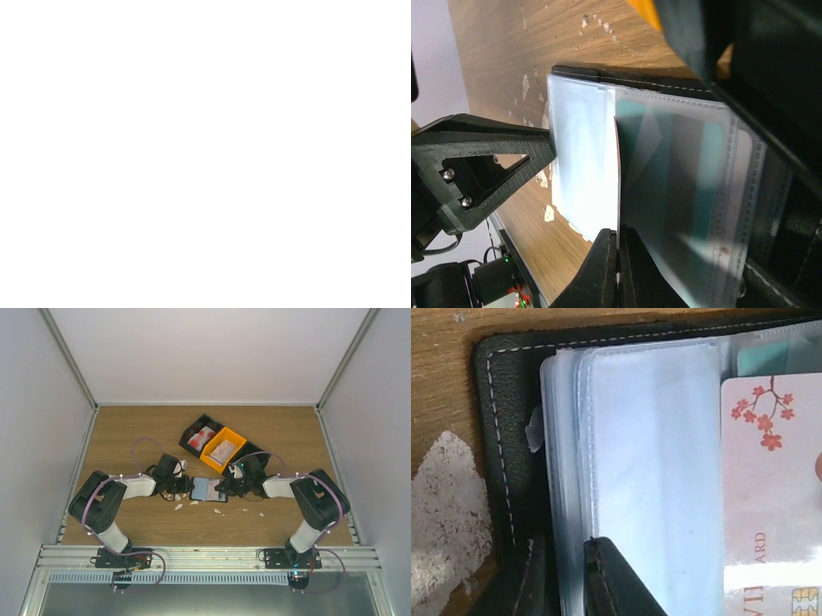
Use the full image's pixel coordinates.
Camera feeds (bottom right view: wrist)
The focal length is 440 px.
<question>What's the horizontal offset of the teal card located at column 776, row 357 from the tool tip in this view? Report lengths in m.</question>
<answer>Right: 0.07 m</answer>
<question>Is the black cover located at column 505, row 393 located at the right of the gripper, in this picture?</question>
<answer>Nope</answer>
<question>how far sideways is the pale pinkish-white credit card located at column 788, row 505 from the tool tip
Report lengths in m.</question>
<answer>Right: 0.07 m</answer>
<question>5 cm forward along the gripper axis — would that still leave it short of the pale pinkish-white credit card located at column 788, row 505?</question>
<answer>Nope</answer>
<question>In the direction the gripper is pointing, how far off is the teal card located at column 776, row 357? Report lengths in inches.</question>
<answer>Approx. 2 in</answer>
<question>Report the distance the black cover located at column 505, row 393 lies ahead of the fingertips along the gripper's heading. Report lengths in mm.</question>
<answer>Approx. 12 mm</answer>
